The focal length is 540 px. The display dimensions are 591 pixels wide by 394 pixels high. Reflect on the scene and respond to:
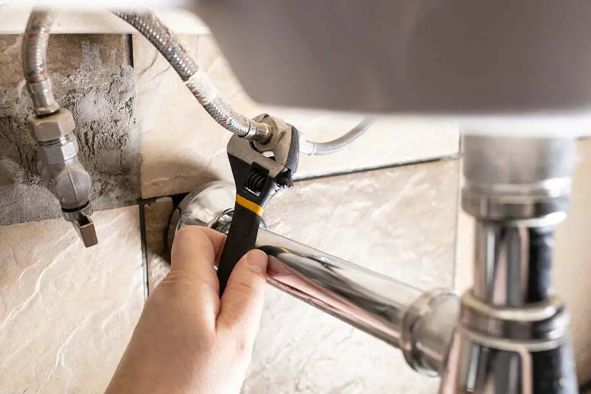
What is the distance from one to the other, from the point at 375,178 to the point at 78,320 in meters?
0.30

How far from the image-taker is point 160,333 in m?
0.31

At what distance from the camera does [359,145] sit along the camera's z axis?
530 mm

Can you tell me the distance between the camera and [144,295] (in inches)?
17.4

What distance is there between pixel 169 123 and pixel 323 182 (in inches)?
6.3

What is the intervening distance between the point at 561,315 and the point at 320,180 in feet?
1.07

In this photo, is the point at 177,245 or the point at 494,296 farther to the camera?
the point at 177,245

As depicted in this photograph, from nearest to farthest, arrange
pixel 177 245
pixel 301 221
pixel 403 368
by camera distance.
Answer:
pixel 177 245 < pixel 301 221 < pixel 403 368

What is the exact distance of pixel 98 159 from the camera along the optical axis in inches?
15.8

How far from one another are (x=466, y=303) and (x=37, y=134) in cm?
24

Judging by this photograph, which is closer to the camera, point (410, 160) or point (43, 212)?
point (43, 212)

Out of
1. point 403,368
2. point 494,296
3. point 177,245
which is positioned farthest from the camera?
point 403,368

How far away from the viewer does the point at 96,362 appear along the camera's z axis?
427 mm

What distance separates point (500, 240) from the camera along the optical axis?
0.20 meters

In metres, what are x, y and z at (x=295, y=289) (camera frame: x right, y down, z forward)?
(0.00, 0.06, 0.33)

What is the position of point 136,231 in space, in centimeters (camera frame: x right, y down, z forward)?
(-13, 3, 43)

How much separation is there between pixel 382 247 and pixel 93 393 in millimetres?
306

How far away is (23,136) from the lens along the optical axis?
0.36 m

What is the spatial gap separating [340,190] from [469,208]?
1.07 ft

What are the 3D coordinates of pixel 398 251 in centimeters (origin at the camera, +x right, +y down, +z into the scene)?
(11, 6, 58)

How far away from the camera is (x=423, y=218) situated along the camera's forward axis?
597 millimetres

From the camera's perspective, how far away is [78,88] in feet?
1.24

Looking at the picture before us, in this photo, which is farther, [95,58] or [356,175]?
[356,175]
